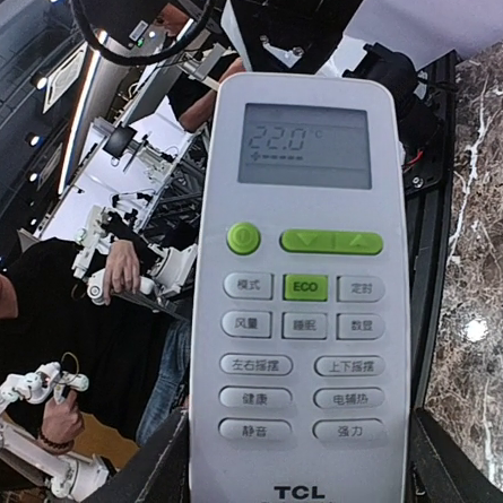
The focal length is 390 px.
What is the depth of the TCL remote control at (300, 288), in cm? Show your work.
True size ≈ 5.4 cm
Opposite edges: (197, 288), (408, 288)
Size in pixels = 408 - 197 = 211 px
Distance = focal length * true size / size in pixels = 390 * 5.4 / 211 = 10.0 cm
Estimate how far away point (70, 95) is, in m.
4.580
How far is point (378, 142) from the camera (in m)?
0.110
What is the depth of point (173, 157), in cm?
365.1
